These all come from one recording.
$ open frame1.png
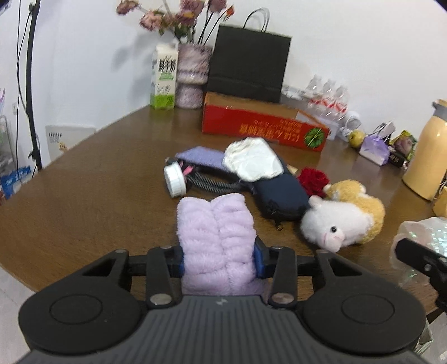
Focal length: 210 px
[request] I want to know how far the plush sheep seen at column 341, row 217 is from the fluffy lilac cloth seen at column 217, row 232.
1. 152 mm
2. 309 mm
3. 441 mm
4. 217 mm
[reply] 1. 152 mm
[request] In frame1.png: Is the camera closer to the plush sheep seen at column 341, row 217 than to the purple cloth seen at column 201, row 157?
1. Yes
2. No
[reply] 1. Yes
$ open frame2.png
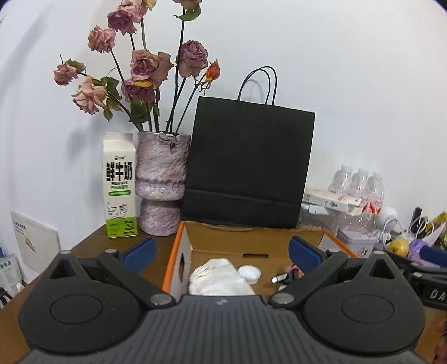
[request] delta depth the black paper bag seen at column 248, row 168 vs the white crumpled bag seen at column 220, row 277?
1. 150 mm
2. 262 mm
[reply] 1. 150 mm
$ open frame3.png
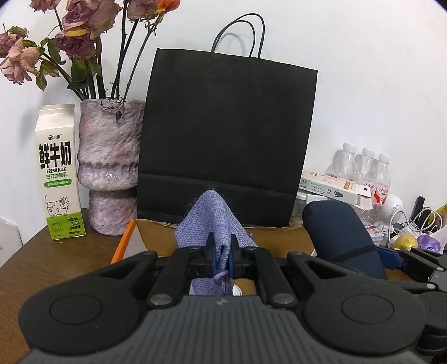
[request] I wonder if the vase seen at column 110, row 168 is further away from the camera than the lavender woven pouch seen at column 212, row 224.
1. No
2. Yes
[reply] 2. Yes
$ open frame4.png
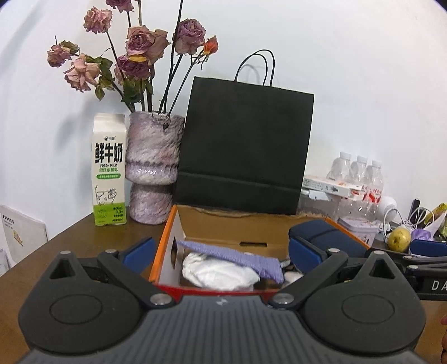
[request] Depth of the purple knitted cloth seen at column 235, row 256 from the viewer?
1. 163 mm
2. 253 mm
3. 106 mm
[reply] 2. 253 mm
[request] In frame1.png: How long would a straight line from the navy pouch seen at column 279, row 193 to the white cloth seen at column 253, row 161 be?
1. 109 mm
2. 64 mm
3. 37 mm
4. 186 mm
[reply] 2. 64 mm
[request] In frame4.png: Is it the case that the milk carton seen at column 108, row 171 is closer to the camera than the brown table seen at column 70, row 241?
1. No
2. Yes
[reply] 1. No
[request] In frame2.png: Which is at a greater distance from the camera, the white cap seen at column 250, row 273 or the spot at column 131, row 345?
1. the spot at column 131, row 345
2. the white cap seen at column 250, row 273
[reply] 2. the white cap seen at column 250, row 273
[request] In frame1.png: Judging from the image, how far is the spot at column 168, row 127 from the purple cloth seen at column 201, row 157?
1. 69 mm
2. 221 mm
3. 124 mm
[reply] 2. 221 mm
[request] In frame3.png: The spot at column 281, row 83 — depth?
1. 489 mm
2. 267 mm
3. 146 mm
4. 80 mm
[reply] 2. 267 mm
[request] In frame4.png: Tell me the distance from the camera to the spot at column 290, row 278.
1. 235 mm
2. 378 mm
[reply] 1. 235 mm
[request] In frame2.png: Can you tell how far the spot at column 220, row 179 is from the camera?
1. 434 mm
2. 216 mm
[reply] 1. 434 mm
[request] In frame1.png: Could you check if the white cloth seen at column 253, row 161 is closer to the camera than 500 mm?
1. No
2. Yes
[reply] 2. Yes
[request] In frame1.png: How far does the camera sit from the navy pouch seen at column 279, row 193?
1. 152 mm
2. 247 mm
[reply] 2. 247 mm
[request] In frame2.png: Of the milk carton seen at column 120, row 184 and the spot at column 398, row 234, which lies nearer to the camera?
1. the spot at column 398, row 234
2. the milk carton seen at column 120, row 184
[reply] 2. the milk carton seen at column 120, row 184
